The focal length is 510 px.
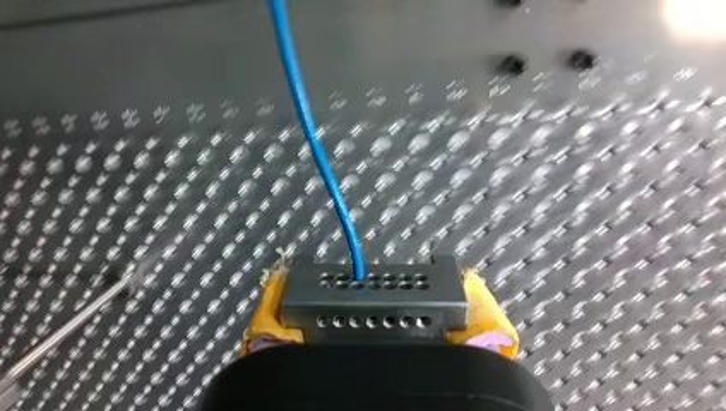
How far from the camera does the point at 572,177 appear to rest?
25.7cm

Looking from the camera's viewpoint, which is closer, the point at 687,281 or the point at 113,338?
the point at 687,281

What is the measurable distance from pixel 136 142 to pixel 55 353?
192 mm

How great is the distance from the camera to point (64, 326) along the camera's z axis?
0.937ft

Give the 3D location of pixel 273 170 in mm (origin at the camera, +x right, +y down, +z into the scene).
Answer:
(-51, -28, 286)

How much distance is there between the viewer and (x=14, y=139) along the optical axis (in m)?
0.31

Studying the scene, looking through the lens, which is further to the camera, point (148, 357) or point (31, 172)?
point (148, 357)

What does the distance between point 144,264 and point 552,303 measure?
0.25m

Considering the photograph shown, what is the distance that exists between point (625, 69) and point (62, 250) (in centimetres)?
34.5

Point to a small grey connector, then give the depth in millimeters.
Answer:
[374, 297], 113 millimeters

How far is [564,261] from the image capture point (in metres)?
0.28

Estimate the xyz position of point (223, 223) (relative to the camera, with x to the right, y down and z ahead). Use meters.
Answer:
(-0.084, 0.002, 0.306)

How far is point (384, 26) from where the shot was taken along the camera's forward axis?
24.5cm

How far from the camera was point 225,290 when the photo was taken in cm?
32.7

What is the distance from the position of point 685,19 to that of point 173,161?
0.864ft

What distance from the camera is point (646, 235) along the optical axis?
0.859 feet

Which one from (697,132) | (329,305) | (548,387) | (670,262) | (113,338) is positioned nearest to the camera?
(329,305)

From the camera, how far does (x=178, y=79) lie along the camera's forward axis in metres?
0.28
